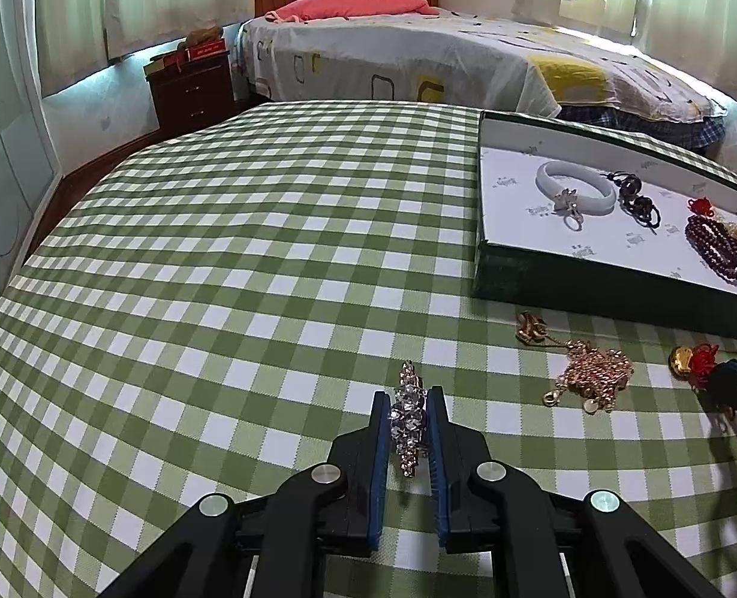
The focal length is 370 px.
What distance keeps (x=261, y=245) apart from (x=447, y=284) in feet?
0.38

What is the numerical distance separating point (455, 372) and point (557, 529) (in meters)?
0.10

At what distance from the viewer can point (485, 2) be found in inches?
68.96

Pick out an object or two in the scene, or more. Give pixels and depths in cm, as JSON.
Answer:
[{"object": "crystal brooch", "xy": [408, 419], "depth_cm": 11.9}, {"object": "nightstand", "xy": [192, 86], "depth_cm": 155.4}, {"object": "bed", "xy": [435, 53], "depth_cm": 58.6}]

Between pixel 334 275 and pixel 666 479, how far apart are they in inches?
7.62

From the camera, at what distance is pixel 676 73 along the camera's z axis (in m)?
0.97

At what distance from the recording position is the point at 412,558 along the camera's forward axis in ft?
0.33

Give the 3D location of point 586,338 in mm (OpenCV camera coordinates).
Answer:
(107, 19, 159)

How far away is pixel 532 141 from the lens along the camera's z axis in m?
0.29

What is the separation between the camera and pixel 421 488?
11.9cm

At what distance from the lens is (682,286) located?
134 mm

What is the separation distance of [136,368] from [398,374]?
13.4cm

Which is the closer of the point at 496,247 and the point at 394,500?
the point at 394,500

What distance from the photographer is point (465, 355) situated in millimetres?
158

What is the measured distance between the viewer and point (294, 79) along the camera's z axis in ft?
3.94

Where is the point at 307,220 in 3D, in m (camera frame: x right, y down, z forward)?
(-0.041, -0.052, 0.237)

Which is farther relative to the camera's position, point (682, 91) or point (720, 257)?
point (682, 91)

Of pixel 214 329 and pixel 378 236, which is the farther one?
pixel 378 236
